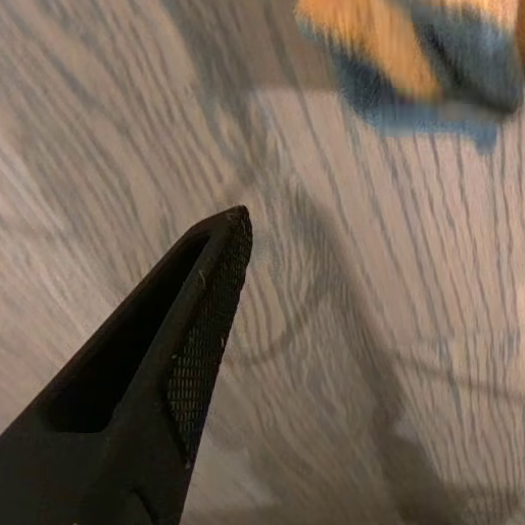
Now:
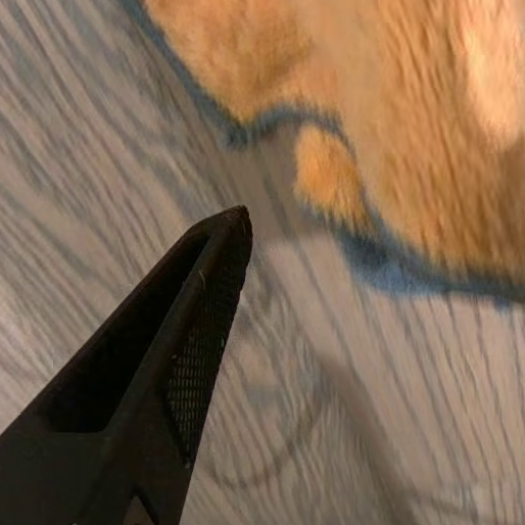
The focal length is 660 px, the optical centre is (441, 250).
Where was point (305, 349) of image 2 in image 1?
[298, 191]
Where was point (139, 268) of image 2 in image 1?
[141, 99]
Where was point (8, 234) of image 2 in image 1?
[16, 59]
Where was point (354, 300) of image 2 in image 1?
[346, 140]
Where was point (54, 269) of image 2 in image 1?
[60, 98]
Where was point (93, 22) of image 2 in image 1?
out of view
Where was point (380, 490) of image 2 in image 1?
[364, 342]
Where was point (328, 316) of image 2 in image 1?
[320, 155]
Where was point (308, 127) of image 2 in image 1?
out of view
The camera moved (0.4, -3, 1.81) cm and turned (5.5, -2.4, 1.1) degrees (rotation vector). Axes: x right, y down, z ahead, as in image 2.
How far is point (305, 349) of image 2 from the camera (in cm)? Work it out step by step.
In image 1: (298, 191)
Lens distortion: small
Without the rotation = (298, 191) rotated by (-5.5, 2.4, -1.1) degrees = (327, 257)
Disparity in y = 257 - 349 = -92 px
Pixels from centre = 257 - 250 = 7 px
Depth = (focal length · move down - pixels from centre · move ahead) / disparity = (660 · (-3) - 7 · 1.81) / (-92) = (-1980 - 12.67) / (-92) = -1992.67 / (-92) = 21.7 cm
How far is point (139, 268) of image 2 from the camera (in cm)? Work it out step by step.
In image 1: (141, 99)
Lens distortion: small
Without the rotation = (141, 99) rotated by (-5.5, 2.4, -1.1) degrees = (176, 172)
Disparity in y = 172 - 268 = -96 px
Pixels from centre = 172 - 250 = -78 px
Depth = (focal length · move down - pixels from centre · move ahead) / disparity = (660 · (-3) - (-78) · 1.81) / (-96) = (-1980 - (-141.18)) / (-96) = -1838.82 / (-96) = 19.2 cm
